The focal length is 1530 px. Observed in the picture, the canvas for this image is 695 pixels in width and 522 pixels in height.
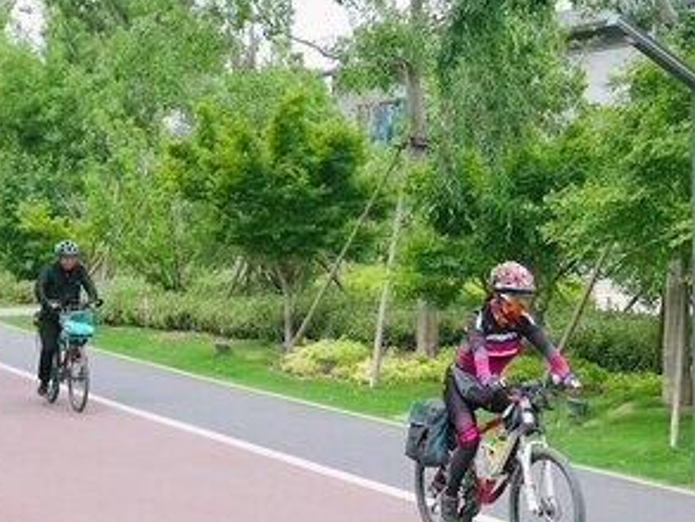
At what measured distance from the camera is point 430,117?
23351 millimetres

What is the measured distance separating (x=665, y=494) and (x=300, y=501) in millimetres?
3072

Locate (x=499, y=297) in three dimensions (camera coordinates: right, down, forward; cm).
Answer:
(97, 23, 970)

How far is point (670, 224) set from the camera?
1633 cm

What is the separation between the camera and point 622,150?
57.0ft

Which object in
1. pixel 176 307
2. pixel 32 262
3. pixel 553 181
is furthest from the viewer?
pixel 32 262

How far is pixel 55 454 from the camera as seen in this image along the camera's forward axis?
14645 mm

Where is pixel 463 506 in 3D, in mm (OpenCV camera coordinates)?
(770, 1626, 10062)

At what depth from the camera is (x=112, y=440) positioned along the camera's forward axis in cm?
1573

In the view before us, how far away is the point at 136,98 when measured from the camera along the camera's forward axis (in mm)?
40227

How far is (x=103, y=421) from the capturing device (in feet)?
57.1

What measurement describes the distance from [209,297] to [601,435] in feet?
62.6

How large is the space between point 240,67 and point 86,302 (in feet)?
47.8

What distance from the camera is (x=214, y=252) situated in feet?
113

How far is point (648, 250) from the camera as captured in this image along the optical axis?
1693 centimetres

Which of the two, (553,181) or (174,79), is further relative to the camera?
(174,79)

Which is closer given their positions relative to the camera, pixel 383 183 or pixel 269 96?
pixel 383 183

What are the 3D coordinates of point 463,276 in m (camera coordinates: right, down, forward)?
(1.73, 0.23, 22.66)

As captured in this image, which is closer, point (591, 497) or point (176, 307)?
point (591, 497)

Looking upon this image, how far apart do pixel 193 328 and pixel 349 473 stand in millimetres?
20596

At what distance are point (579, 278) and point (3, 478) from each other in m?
13.3

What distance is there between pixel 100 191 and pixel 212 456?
25.4 meters

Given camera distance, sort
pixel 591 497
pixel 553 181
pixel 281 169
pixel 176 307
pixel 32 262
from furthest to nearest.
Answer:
pixel 32 262, pixel 176 307, pixel 281 169, pixel 553 181, pixel 591 497
